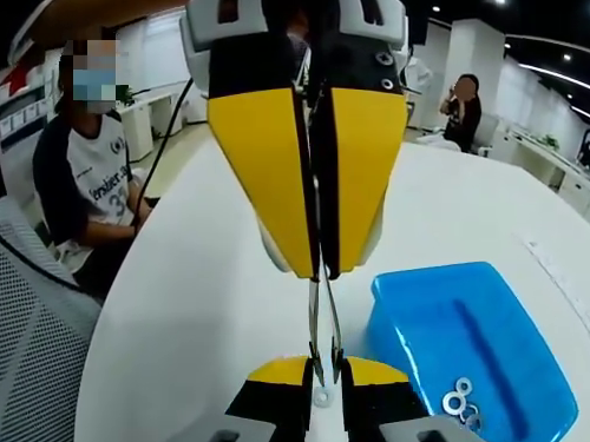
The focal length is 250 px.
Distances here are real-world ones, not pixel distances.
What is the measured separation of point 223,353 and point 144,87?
4.636 meters

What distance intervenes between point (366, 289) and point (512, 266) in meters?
0.224

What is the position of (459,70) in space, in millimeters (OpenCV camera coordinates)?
(2456, -2523, 2782)

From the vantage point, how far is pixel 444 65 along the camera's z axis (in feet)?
10.170

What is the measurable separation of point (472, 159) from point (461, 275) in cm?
66.9

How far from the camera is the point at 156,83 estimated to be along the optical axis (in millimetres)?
3235

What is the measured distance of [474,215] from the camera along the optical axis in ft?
1.116

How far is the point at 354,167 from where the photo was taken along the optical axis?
0.057 m

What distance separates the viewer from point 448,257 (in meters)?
0.252

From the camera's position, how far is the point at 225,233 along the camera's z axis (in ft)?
0.926

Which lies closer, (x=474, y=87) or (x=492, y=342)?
(x=492, y=342)

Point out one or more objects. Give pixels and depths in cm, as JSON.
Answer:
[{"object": "blue container", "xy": [504, 345], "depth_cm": 13.0}, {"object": "single washer", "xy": [323, 400], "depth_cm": 13.3}]

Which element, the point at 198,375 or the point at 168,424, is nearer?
the point at 168,424

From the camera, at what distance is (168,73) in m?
3.212

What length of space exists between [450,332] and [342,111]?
20.5cm

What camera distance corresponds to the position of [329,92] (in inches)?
2.16

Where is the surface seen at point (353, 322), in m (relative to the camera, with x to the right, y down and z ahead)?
(0.046, 0.082, 0.187)

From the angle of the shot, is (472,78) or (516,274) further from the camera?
(472,78)
